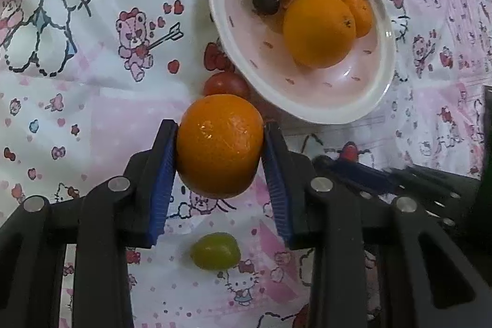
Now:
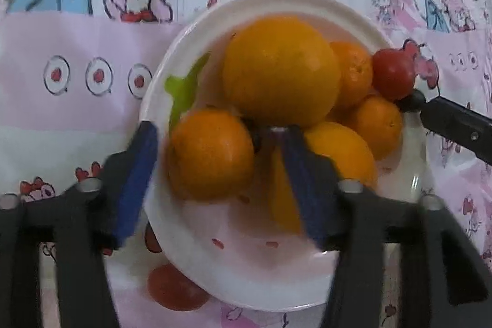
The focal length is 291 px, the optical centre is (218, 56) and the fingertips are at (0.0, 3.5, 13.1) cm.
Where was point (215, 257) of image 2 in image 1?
[253, 69]
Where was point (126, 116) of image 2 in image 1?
out of view
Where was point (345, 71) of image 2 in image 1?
out of view
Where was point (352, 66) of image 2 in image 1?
out of view
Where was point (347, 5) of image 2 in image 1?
out of view
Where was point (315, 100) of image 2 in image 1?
out of view
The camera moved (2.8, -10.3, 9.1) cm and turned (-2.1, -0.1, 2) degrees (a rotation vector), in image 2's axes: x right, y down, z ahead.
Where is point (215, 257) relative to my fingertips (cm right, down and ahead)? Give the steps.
Match in image 1: (253, 69)
Lens distortion: too large to triangulate
Estimated depth ≈ 12.3 cm
Right of the camera ≈ -0.2 cm
Down from the camera ≈ 10.3 cm
Offset = (right, down, depth) - fingertips = (-0.2, 10.3, 12.3) - (0.0, 3.5, 13.1) = (-0.2, 6.8, -0.8) cm
Would the fingertips close on that exact spot? no
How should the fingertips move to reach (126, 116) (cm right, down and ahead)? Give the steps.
Match in image 1: out of view, so can't triangulate
Estimated depth ≈ 13.7 cm
Right of the camera ≈ -4.6 cm
Down from the camera ≈ 3.0 cm
Offset = (right, down, depth) - fingertips = (-4.6, 3.0, 13.7) - (0.0, 3.5, 13.1) = (-4.6, -0.5, 0.6) cm
Would the fingertips close on that exact spot? maybe
